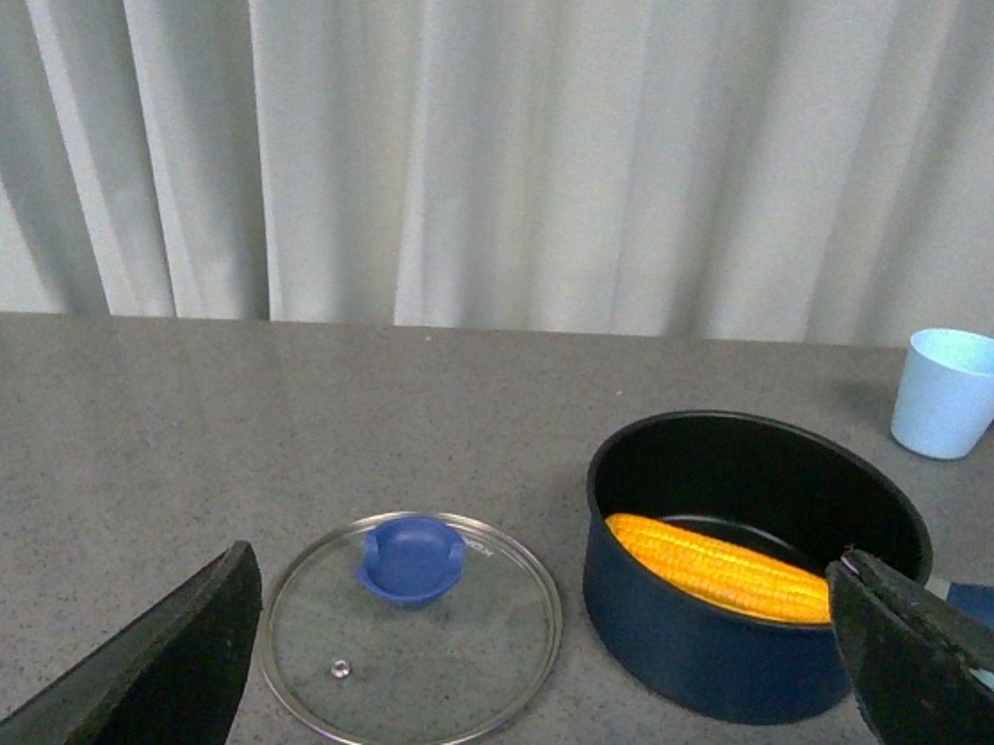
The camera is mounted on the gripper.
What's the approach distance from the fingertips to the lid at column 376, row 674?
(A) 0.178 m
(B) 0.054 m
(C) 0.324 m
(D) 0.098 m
(A) 0.178 m

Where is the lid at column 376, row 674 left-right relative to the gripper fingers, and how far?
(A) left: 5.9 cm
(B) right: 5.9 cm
(A) left: 5.9 cm

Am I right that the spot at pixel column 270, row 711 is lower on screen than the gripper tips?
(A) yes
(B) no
(A) yes

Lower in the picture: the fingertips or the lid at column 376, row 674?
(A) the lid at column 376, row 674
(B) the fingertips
(A) the lid at column 376, row 674

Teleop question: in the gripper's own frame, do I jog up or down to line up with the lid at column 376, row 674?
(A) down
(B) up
(A) down

